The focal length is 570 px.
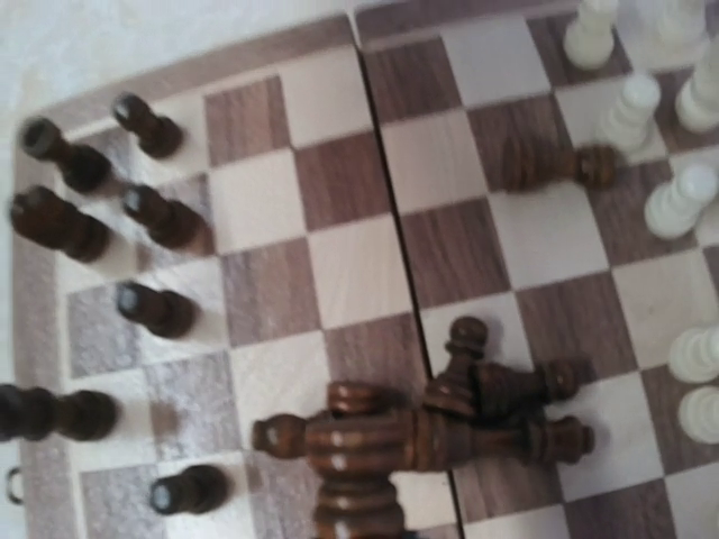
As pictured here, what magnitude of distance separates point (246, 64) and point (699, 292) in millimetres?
168

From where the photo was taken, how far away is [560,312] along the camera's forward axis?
6.28 inches

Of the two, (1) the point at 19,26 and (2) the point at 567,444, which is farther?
(1) the point at 19,26

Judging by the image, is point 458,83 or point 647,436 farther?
point 458,83

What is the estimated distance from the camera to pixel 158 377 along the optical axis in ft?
0.57

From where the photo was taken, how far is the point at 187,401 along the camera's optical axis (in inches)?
6.75

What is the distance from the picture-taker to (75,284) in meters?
0.19

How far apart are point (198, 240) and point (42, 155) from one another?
0.194 feet

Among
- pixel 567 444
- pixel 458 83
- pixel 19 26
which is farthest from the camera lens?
pixel 19 26

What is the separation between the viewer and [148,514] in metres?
0.17

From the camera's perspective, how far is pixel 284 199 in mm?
182

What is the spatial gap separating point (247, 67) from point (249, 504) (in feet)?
0.48

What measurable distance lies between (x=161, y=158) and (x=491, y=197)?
0.11 meters

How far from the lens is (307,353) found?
0.554 ft

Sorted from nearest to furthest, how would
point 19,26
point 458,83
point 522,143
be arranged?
point 522,143
point 458,83
point 19,26

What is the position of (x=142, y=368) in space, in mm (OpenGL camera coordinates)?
(-68, -32, -177)

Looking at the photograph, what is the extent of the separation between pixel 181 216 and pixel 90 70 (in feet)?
0.40

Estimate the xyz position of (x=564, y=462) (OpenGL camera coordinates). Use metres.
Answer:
(0.056, -0.051, -0.142)

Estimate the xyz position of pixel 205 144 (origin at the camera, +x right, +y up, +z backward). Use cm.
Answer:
(-5.2, 4.4, -19.3)

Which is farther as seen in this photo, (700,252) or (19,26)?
(19,26)

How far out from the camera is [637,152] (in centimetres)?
16.7

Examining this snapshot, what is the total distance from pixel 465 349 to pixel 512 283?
1.04 inches

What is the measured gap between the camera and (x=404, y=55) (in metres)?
0.19
